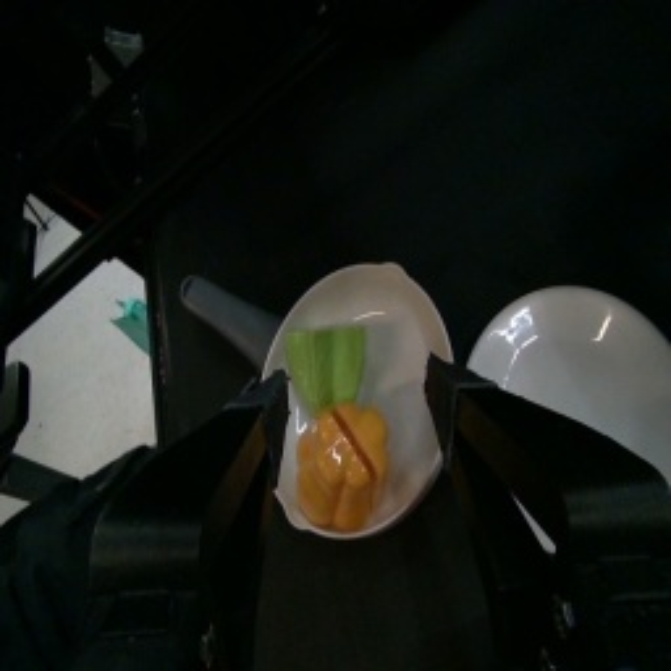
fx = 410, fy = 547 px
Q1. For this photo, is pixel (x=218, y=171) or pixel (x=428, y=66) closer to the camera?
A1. pixel (x=428, y=66)

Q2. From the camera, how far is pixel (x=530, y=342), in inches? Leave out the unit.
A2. 8.7

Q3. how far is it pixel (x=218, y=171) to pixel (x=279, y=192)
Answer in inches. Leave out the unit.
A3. 3.6

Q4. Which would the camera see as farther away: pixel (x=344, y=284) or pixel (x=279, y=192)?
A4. pixel (x=279, y=192)

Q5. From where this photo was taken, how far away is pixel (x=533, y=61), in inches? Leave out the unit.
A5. 12.7

